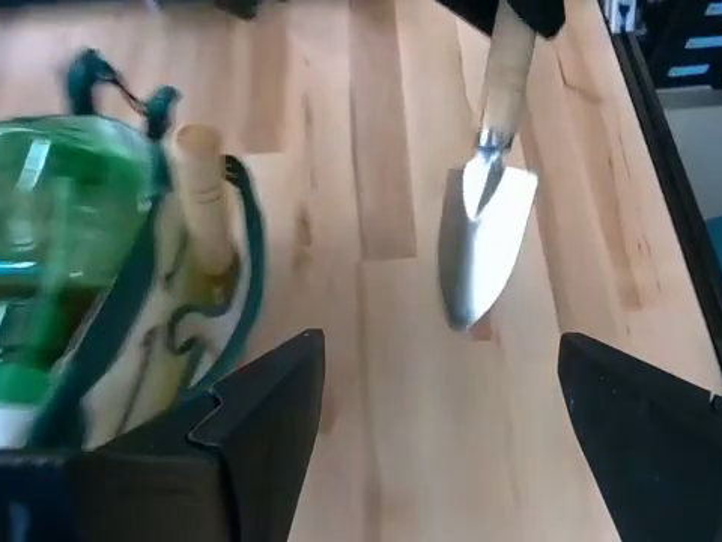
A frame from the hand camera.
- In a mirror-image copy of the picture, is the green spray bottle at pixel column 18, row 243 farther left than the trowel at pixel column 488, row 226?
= no
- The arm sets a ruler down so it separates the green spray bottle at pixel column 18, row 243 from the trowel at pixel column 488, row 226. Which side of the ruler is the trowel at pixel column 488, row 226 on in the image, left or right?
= right
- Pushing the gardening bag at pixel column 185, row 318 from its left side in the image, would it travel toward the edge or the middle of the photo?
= the middle
